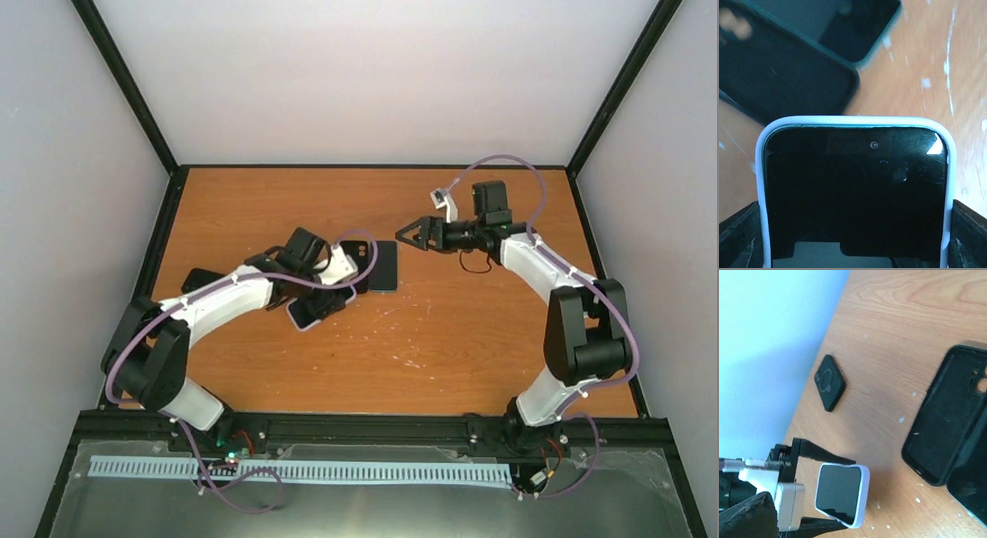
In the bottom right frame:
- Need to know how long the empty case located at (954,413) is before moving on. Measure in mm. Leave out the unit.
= 152
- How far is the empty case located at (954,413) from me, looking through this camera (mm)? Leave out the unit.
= 266
